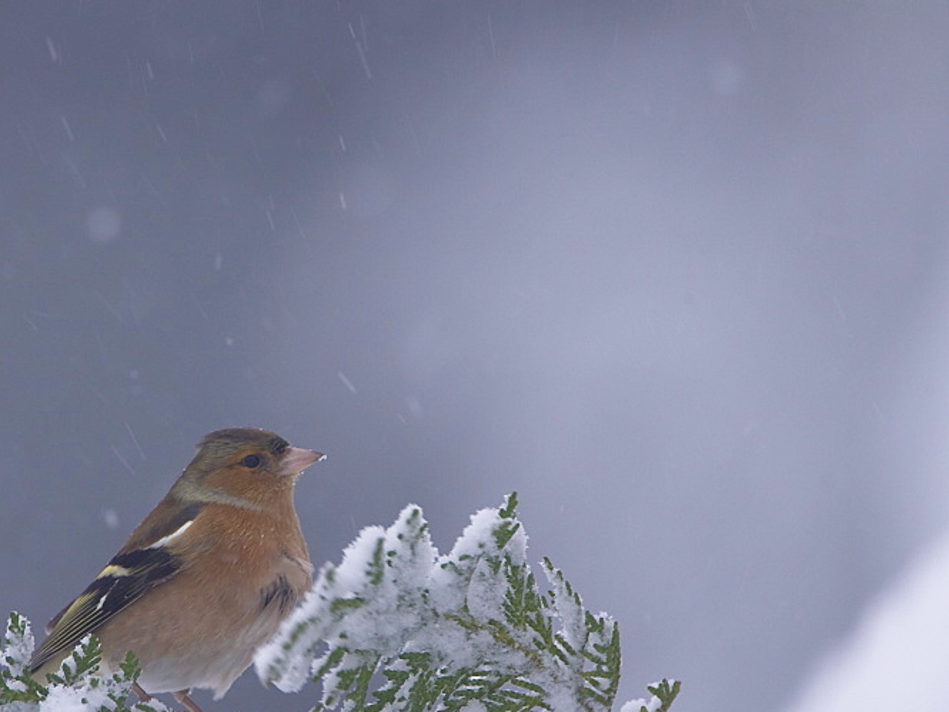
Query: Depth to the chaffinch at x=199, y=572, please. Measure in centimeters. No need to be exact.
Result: 48 centimeters or so.
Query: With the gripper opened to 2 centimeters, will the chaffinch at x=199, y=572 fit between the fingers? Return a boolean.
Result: False
